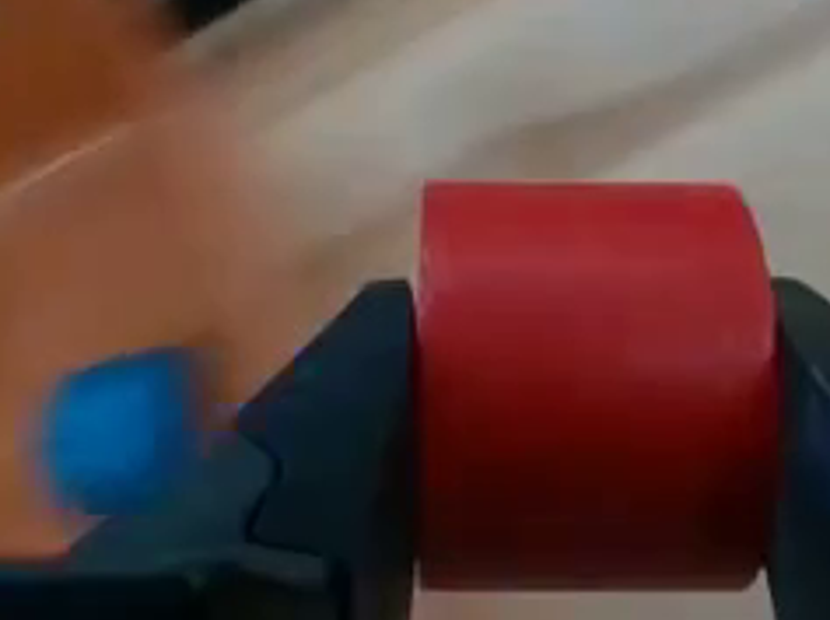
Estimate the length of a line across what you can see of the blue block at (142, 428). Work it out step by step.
Physical size ≈ 3.8 cm
Edge pixels: (44, 456), (203, 412)
Apparent size = √((203 - 44)² + (456 - 412)²) = 165 px
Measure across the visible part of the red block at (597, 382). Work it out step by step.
Physical size ≈ 3.6 cm
Edge pixels: (597, 183), (597, 590)
Apparent size = 590 - 183 = 407 px
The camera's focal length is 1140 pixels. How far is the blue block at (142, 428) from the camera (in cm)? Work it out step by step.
Distance = focal length · physical size / apparent size = 1140 · 3.8 / 165 = 26.3 cm
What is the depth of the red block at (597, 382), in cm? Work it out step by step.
Distance = focal length · physical size / apparent size = 1140 · 3.6 / 407 = 10.1 cm
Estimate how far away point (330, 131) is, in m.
0.29
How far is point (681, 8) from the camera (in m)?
0.28
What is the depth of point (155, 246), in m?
0.29
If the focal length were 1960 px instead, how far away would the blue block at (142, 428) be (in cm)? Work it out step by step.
Distance = focal length · physical size / apparent size = 1960 · 3.8 / 165 = 45.1 cm
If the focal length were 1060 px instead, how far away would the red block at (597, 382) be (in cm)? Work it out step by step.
Distance = focal length · physical size / apparent size = 1060 · 3.6 / 407 = 9.4 cm
